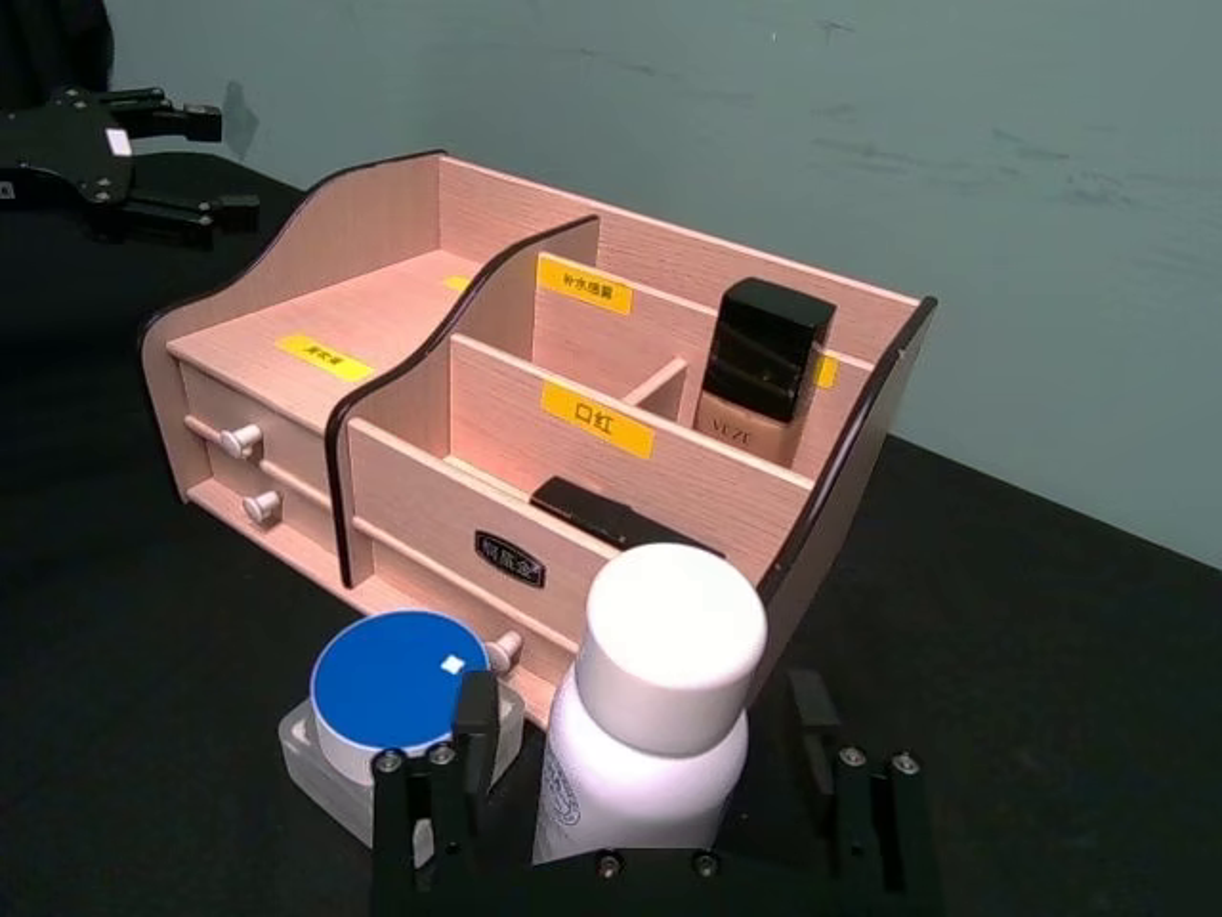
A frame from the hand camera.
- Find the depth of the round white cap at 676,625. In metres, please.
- 0.134 m
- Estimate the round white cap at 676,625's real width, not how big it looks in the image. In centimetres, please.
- 3.0 cm
